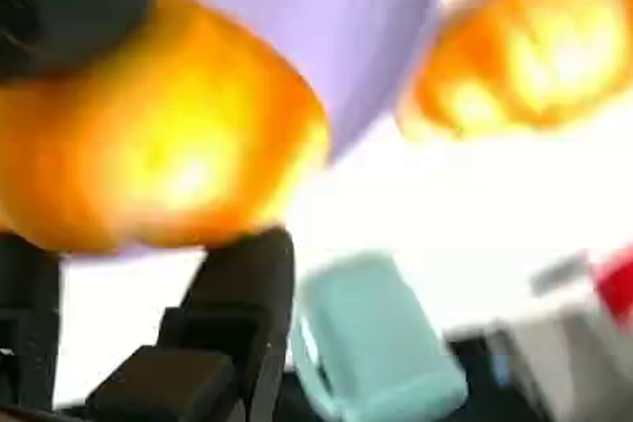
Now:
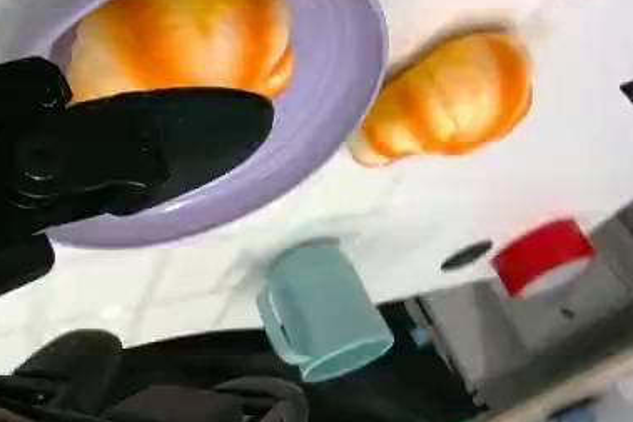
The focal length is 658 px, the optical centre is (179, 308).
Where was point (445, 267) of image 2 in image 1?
[531, 287]
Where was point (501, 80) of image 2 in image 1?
[625, 10]
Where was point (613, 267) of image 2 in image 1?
out of view
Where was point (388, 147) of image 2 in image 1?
[455, 120]
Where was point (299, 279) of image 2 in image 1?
[341, 299]
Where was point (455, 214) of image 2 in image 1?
[545, 219]
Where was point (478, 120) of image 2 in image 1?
[590, 72]
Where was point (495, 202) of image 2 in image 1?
[598, 204]
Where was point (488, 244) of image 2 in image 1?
[584, 257]
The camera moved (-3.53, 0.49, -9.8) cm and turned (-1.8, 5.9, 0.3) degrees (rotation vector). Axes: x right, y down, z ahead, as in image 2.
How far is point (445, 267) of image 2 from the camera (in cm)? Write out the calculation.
Match in image 1: (531, 287)
Lens distortion: small
Without the rotation = (531, 287) rotated by (1.8, -5.9, -0.3) degrees = (448, 266)
Disparity in x = 448 − 445 = 3 px, too small to triangulate
Depth by eye ≈ 69.2 cm
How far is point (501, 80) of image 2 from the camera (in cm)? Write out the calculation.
Match in image 1: (625, 10)
Lens distortion: too large to triangulate
Depth by eye ≈ 34.0 cm
